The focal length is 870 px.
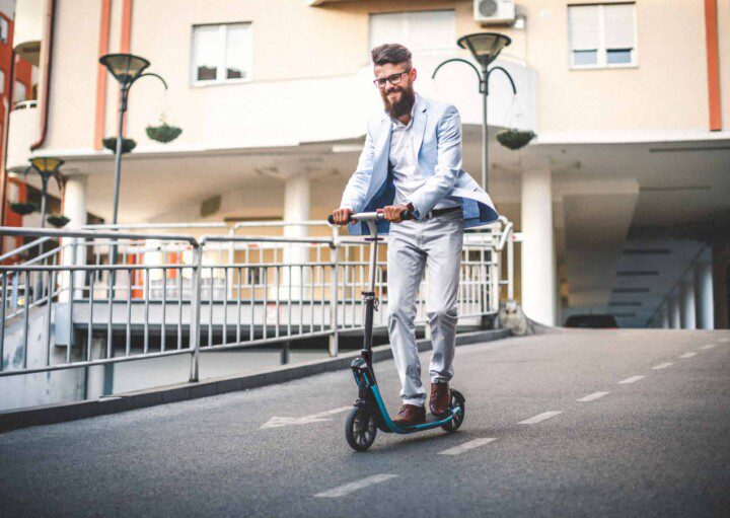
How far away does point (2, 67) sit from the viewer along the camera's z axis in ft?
140

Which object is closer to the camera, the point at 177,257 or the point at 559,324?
the point at 177,257

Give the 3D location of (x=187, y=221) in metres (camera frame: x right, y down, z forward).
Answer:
(-5.88, -1.24, 28.89)

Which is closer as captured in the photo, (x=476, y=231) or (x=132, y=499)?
(x=132, y=499)

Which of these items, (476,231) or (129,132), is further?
(129,132)

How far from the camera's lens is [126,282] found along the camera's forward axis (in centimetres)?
908

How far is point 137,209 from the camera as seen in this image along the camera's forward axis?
30.5 meters

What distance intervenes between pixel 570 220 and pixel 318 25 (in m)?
10.6

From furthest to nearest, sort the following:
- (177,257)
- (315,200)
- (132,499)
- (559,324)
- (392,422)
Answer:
(559,324) → (315,200) → (177,257) → (392,422) → (132,499)

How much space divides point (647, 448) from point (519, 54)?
17.3m

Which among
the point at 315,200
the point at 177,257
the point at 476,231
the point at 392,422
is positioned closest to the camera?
the point at 392,422

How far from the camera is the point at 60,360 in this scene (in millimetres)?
13047

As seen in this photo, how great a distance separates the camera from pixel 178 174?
80.3 ft

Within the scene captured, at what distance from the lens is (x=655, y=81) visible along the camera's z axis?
65.8ft

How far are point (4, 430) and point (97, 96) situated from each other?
58.9ft

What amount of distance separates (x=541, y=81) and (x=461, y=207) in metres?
16.5

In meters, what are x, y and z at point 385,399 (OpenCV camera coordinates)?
(0.17, 1.12, 6.96)

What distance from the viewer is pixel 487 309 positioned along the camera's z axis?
14.0m

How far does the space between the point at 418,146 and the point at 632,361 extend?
18.2 feet

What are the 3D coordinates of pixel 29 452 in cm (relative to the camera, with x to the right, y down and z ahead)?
(-196, 113, 512)

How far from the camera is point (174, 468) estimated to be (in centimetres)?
447

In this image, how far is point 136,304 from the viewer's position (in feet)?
30.9

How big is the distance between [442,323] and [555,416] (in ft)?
4.58
